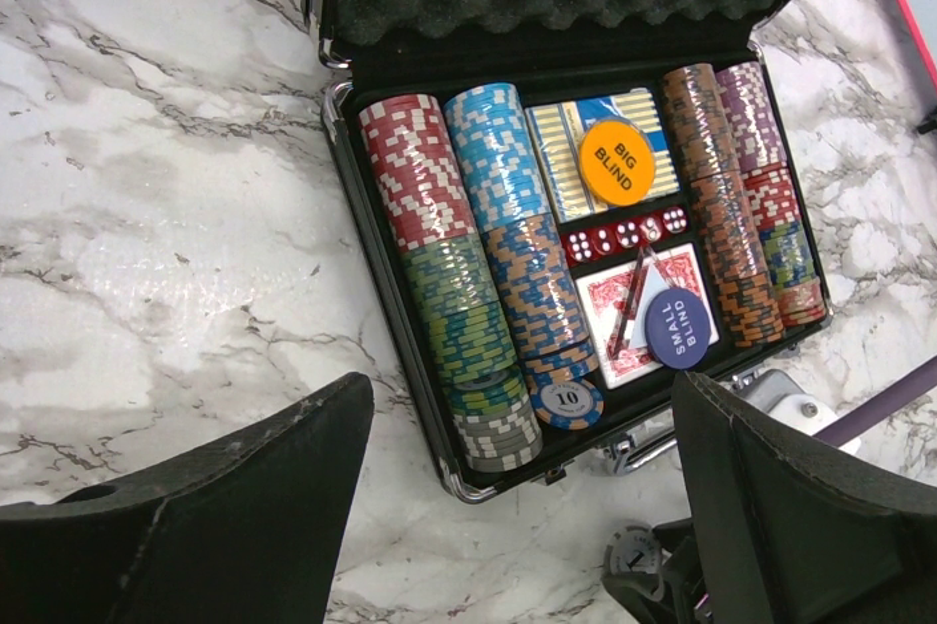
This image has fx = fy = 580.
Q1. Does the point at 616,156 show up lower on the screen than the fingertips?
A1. No

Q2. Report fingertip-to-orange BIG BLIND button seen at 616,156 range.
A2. Roughly 20.8cm

